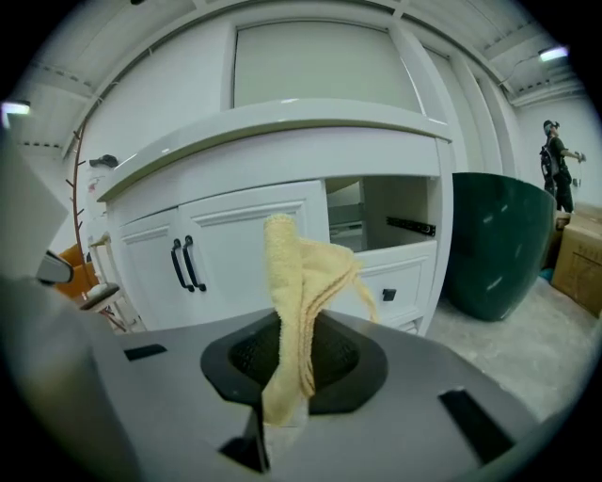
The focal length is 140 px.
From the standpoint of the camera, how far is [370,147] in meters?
0.227

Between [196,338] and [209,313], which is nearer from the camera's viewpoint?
[196,338]

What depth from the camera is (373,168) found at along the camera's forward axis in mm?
236

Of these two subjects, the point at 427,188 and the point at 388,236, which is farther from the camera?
the point at 388,236

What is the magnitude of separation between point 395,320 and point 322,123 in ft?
1.593

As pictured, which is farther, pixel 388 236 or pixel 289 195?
pixel 388 236

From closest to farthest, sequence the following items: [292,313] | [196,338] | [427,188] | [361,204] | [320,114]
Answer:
[196,338], [292,313], [320,114], [427,188], [361,204]

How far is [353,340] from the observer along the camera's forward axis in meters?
0.058

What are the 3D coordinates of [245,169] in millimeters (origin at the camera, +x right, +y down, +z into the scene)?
(-99, -121, 229)

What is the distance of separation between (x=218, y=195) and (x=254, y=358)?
10.31 inches

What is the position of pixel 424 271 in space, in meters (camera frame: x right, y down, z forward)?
(0.310, 0.085, 0.287)

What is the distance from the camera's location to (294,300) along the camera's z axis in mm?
86

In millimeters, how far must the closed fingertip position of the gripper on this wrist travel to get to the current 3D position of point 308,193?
189

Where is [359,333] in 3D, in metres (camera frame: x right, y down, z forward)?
(0.029, 0.048, 0.060)

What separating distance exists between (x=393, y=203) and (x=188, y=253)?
2.011ft

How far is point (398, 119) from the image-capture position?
204 millimetres

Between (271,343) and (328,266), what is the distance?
6.4cm

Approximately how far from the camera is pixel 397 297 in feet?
0.971

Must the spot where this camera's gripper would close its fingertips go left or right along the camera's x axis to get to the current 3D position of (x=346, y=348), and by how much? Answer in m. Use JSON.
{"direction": "right", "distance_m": 0.030}

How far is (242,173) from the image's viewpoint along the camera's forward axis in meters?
0.230

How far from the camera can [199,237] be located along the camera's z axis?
25.2 cm

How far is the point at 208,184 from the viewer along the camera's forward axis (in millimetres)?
230

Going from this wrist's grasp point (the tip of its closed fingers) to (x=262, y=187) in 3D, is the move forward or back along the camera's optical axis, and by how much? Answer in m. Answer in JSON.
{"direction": "forward", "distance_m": 0.131}

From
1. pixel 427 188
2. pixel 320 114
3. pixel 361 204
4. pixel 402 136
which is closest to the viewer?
pixel 320 114

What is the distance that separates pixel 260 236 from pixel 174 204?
0.657 ft

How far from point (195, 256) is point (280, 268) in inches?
10.51

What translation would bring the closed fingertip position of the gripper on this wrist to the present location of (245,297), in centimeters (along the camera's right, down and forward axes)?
(-11.6, 7.7, 17.6)
